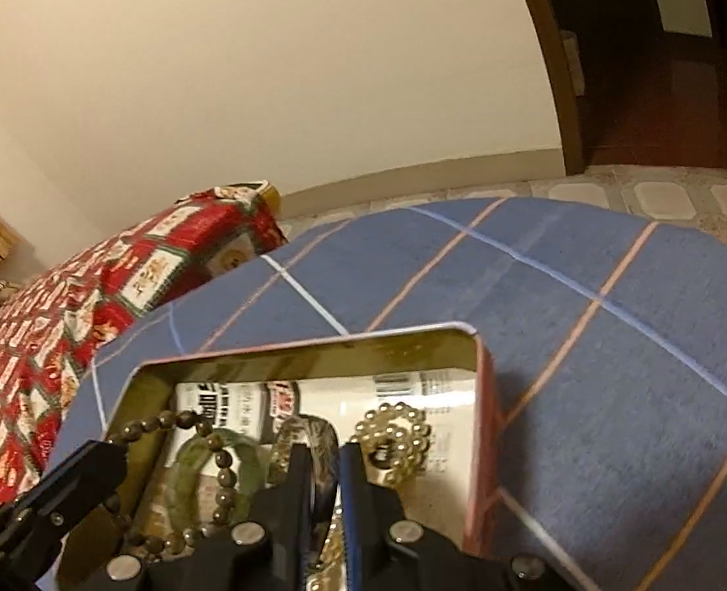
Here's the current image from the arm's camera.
What's the depth of point <436, 193> in this frame? (in centimetres) A rough figure will do. Answer: Roughly 136 cm from the viewpoint.
Tell me which of point <232, 56> and point <388, 555> sits nearer to the lens. Answer: Point <388, 555> is in front.
Could you tell me how far apart point <436, 193> and point <274, 158> really are? (in centimetres) A rough figure will do. Answer: I get 60 cm.
